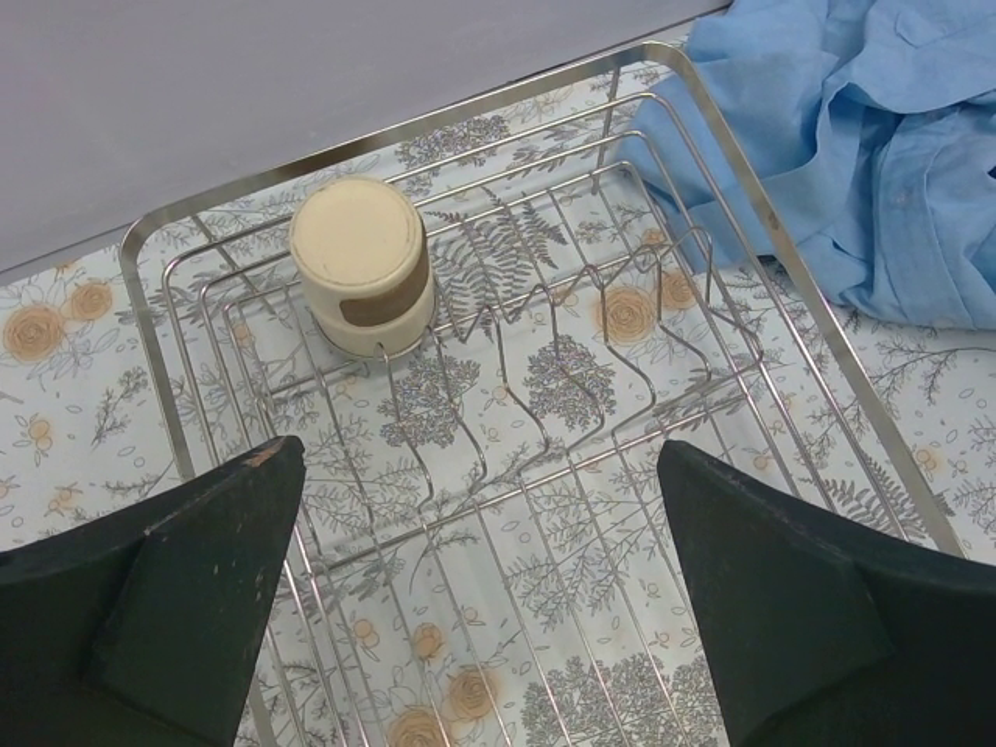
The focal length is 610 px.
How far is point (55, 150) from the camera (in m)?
0.35
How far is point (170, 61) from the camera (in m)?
0.34
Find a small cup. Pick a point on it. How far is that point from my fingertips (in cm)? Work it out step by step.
Where the fingertips would meet: pixel (480, 453), depth: about 14.9 cm
Small cup: pixel (358, 232), depth: about 29.3 cm
Ahead = object depth - fingertip depth = 29.3 - 14.9 = 14.4 cm
Right of the fingertips: about -6.0 cm
Down from the fingertips: about -8.8 cm
Distance = sqrt(ahead^2 + right^2 + down^2) = sqrt(14.4^2 + (-6.0)^2 + (-8.8)^2) = 17.9 cm
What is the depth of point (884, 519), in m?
0.38
